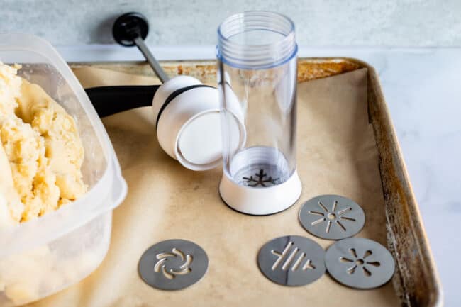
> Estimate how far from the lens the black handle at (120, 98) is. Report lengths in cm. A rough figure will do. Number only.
72
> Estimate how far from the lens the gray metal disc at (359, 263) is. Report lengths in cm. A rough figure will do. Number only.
60
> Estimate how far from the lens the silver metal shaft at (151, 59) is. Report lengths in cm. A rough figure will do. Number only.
76
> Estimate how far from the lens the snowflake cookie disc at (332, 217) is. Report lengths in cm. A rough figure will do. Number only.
64
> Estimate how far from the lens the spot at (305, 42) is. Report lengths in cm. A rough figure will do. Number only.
86
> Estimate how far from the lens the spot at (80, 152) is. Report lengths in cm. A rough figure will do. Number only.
63
